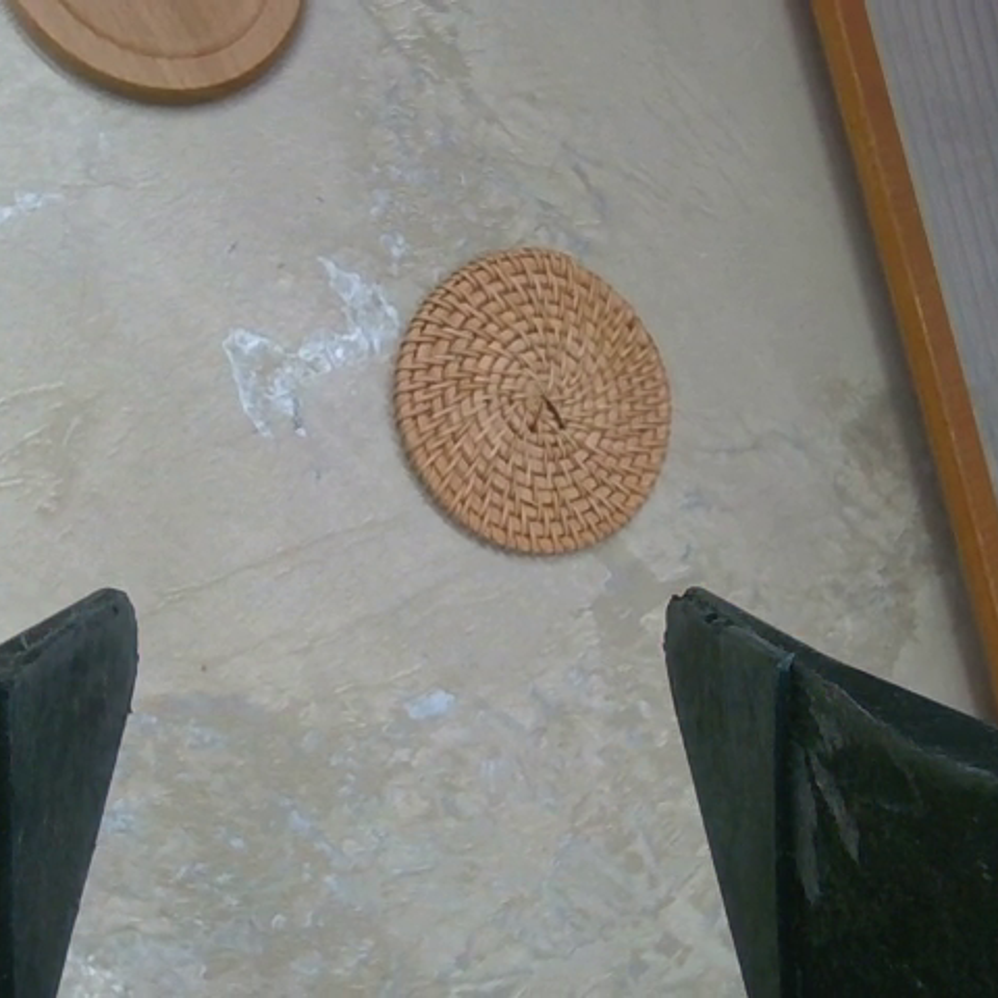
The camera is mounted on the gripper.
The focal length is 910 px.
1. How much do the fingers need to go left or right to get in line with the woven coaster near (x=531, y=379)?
Right 4.1 centimetres
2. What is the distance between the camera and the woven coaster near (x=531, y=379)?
29.3 centimetres
